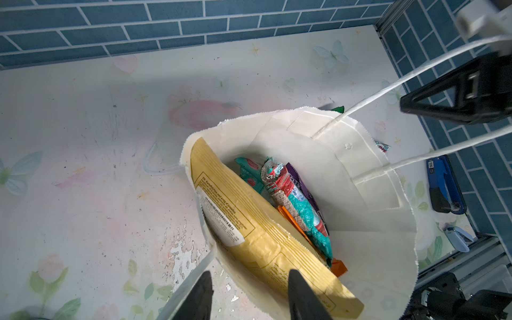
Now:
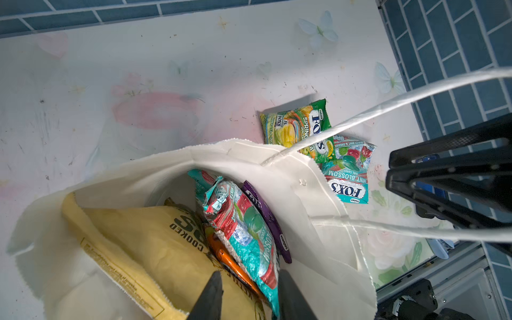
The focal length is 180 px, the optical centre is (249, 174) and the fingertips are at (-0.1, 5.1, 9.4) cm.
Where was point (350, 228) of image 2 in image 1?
[391, 173]
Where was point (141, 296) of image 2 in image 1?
[238, 218]
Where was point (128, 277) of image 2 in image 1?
[230, 202]
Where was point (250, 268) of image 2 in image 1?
[306, 219]
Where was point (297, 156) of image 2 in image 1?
[347, 121]
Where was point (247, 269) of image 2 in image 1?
[303, 220]
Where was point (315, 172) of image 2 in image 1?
[360, 133]
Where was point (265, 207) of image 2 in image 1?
[304, 186]
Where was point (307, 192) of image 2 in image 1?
[351, 154]
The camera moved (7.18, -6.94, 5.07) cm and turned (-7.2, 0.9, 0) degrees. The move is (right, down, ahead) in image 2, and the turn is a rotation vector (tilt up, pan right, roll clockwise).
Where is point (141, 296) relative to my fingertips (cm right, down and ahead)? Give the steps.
In image 1: (238, 218)
Lens distortion: small
Without the rotation = (238, 218) rotated by (7.2, -0.9, 0) degrees = (235, 195)
Shift in y = 195 − 296 = -101 px
Pixels from centre = 195 − 174 = 21 px
Depth = (focal length × move down − pixels from centre × move ahead) / shift = (180 × (-6.94) − 21 × 5.07) / (-101) = (-1249.2 − 106.47) / (-101) = -1355.67 / (-101) = 13.4 cm
Right of the camera ≈ -8.0 cm
Down from the camera ≈ 8.4 cm
From the fingertips = (right, down, depth) − fingertips = (-8.0, 8.4, 13.4) − (-0.1, 5.1, 9.4) = (-7.9, 3.3, 4.0) cm
Would the fingertips close on that exact spot? no
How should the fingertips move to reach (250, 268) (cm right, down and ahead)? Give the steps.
In image 1: (306, 219)
Lens distortion: small
Without the rotation = (306, 219) rotated by (7.2, -0.9, 0) degrees = (302, 195)
Shift in y = 195 − 268 = -73 px
Pixels from centre = 195 − 174 = 21 px
Depth = (focal length × move down − pixels from centre × move ahead) / shift = (180 × (-6.94) − 21 × 5.07) / (-73) = (-1249.2 − 106.47) / (-73) = -1355.67 / (-73) = 18.6 cm
Right of the camera ≈ 0.1 cm
Down from the camera ≈ 9.0 cm
From the fingertips = (right, down, depth) − fingertips = (0.1, 9.0, 18.6) − (-0.1, 5.1, 9.4) = (0.2, 3.9, 9.2) cm
Would the fingertips close on that exact spot? no
